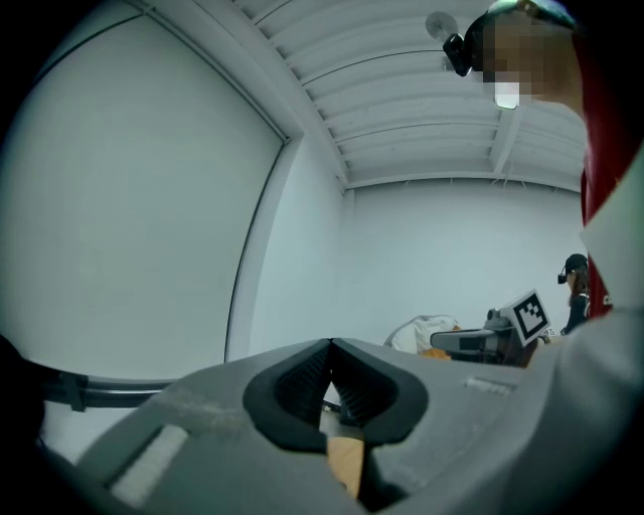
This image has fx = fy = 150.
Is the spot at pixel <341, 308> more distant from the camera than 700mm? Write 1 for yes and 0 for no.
1
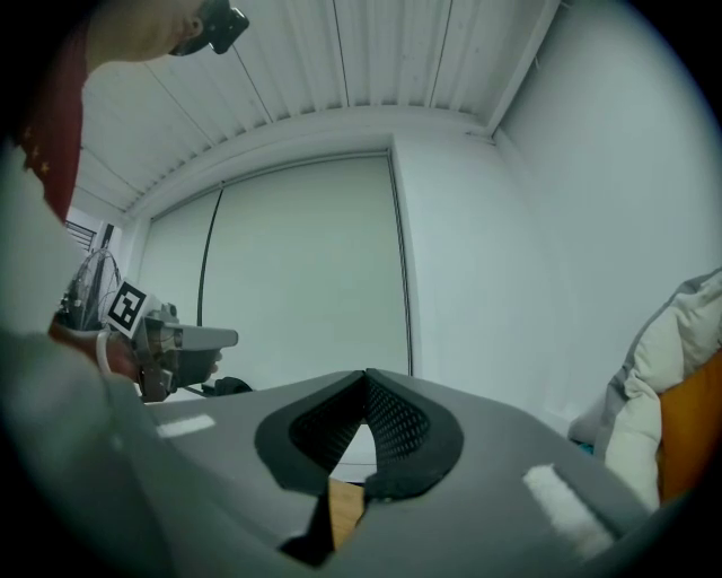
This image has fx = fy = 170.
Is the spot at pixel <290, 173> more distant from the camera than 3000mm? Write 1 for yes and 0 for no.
0
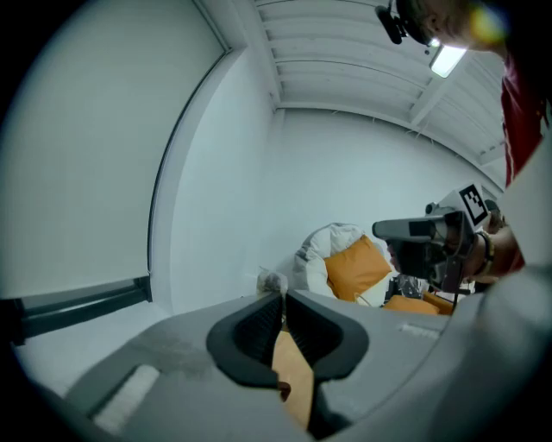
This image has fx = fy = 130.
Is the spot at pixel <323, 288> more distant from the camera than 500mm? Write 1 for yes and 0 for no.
1
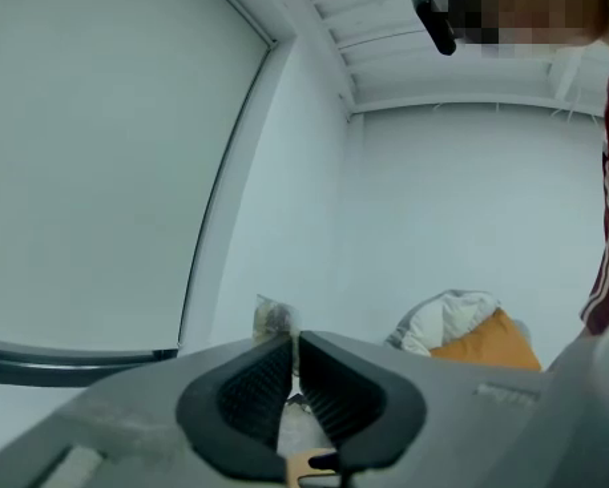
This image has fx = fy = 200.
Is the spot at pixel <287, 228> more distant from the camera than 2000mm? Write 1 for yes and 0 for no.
0
